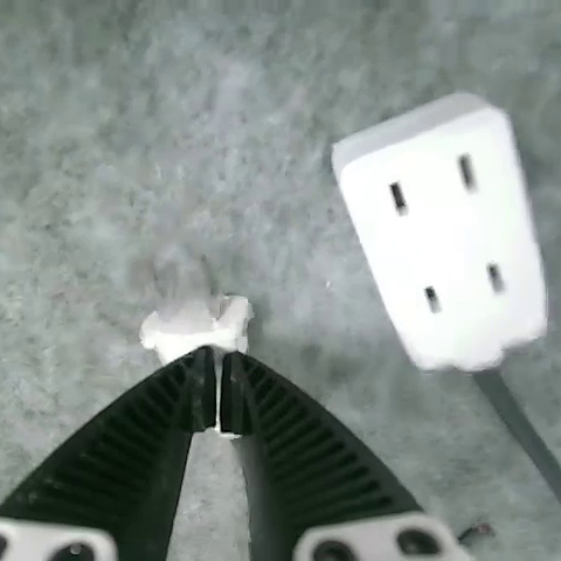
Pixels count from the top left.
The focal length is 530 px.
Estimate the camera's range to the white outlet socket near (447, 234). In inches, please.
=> Its depth is about 3.8 inches.
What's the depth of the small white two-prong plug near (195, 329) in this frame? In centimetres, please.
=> I'd say 12.0 centimetres.
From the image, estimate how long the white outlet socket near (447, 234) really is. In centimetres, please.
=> Around 5.3 centimetres, longest side.
